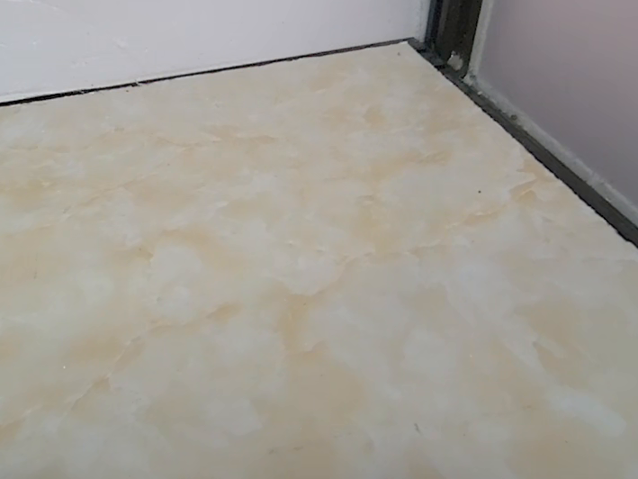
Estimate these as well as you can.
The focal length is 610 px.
- Answer this for the image: the surface at (247, 406) closer to the camera than the surface at (626, 97)?
- Yes.
- Distance of the surface at (560, 124) from camera < 60 cm?
- Yes.
- Please estimate how far the surface at (626, 97) lies from the surface at (560, 124). Give it in centimeters. Reply in plain English.
- The surface at (626, 97) and the surface at (560, 124) sit about 5.7 cm from each other.
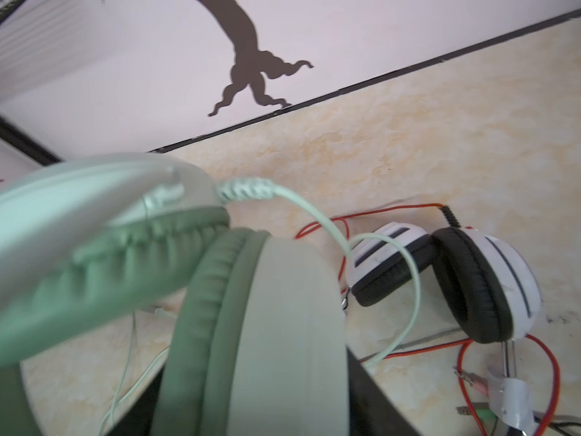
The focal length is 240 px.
- Answer this for the image: the surface at (47, 20) closer to the camera than the surface at (478, 296)?
- No.
- Distance of the surface at (238, 57) from camera < 20 cm?
- No.
- Please estimate how far the surface at (511, 56) lies from the surface at (238, 57). Give it in centimeters. Reply in plain English.
- The surface at (511, 56) and the surface at (238, 57) sit about 47.1 cm from each other.
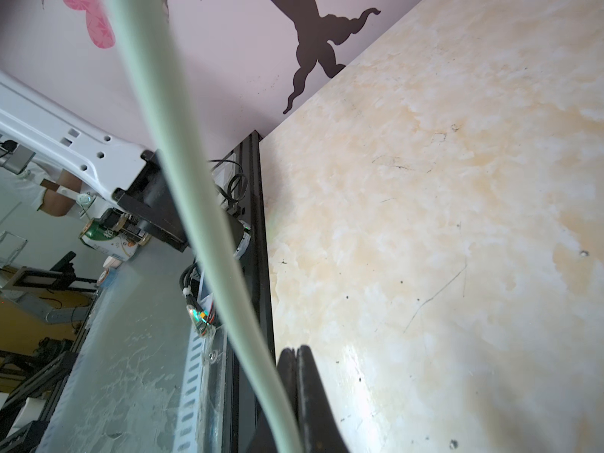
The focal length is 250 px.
- Answer this for the image: the surface at (479, 211) closer to the camera than the surface at (592, 224)?
- No.
- Distance of the surface at (459, 85) from camera < 13 cm?
- No.
- Please estimate how far the surface at (7, 336) lies from the surface at (469, 291). Give it in centimeters. Reply in plain English.
- The surface at (7, 336) and the surface at (469, 291) sit about 334.1 cm from each other.
